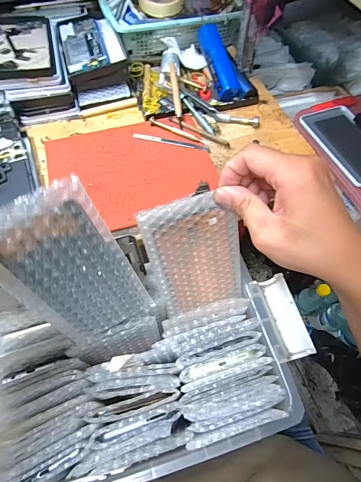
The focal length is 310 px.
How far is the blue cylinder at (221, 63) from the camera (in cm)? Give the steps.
Edge pixels: (204, 24), (232, 100)
Real size parallel to the image plane ≈ 14.5 cm
Size in pixels = √((232 - 204)² + (100 - 24)²) = 81 px
Distance = focal length · real size / size in pixels = 310 · 14.5 / 81 = 55.5 cm
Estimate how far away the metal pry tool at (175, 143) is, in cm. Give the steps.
Edge pixels: (132, 135), (209, 149)
Real size parallel to the image plane ≈ 12.9 cm
Size in pixels = √((209 - 132)² + (149 - 135)²) = 78 px
Distance = focal length · real size / size in pixels = 310 · 12.9 / 78 = 51.3 cm
